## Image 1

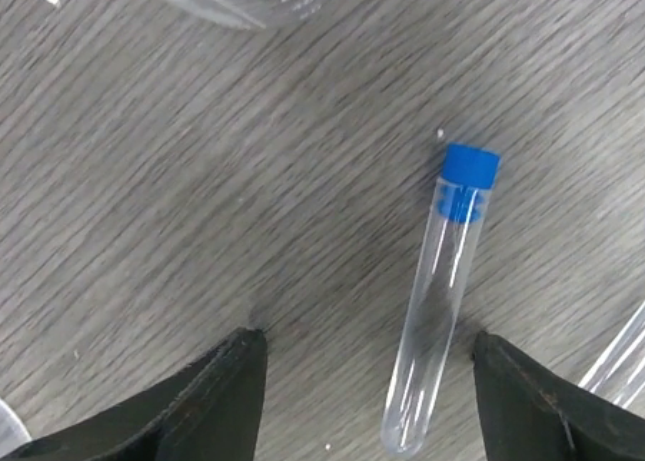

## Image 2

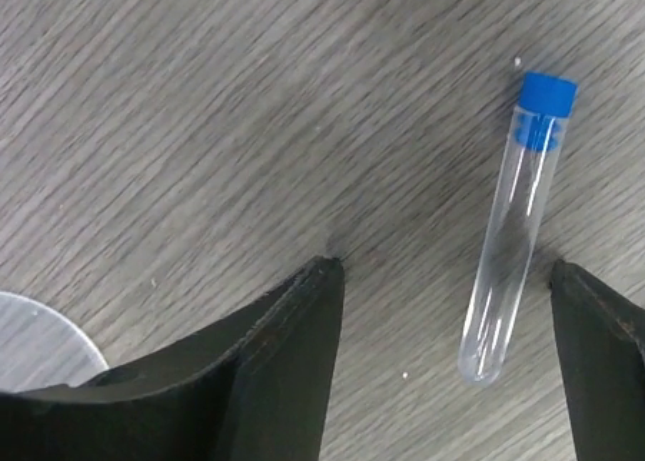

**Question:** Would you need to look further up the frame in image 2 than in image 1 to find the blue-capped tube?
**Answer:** yes

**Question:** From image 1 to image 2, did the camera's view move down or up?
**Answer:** down

